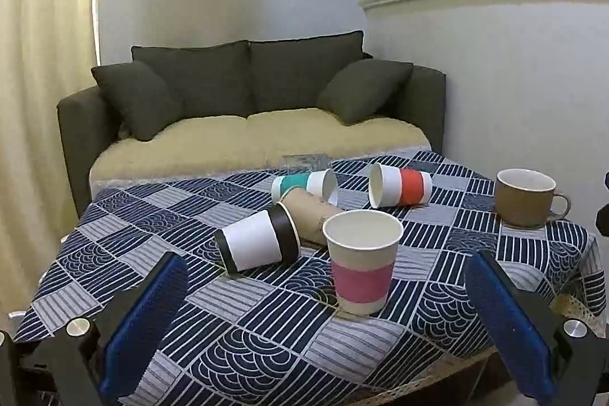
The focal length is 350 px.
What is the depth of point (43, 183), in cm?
94.1
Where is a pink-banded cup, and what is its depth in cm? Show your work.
Pixel: (364, 261)
Opposite edges: (331, 269), (397, 255)
Size in pixels = √((397 − 331)² + (269 − 255)²) = 67 px
Physical size ≈ 6.2 cm
Distance = focal length × physical size ÷ size in pixels = 350 × 6.2 ÷ 67 = 32.4 cm
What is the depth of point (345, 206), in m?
0.575
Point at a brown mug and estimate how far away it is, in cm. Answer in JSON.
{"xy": [527, 197], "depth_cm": 44.5}
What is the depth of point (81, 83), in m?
1.331
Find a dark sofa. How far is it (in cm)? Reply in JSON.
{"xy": [248, 109], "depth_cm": 149.4}
